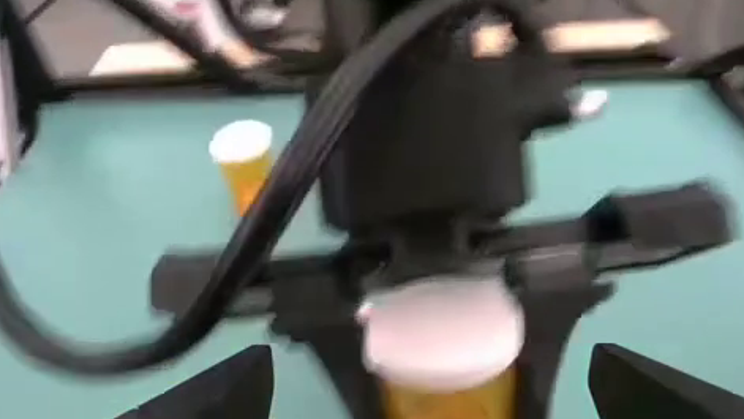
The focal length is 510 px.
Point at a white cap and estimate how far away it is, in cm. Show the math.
Pixel: (444, 323)
Opposite edges: (365, 334), (523, 334)
Apparent span = 523 − 365 = 158 px
Physical span ≈ 4.2 cm
Distance = focal length × physical span ÷ apparent span = 510 × 4.2 ÷ 158 = 13.6 cm
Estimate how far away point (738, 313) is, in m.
0.353
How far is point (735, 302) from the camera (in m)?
0.360
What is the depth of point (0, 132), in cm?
48.7
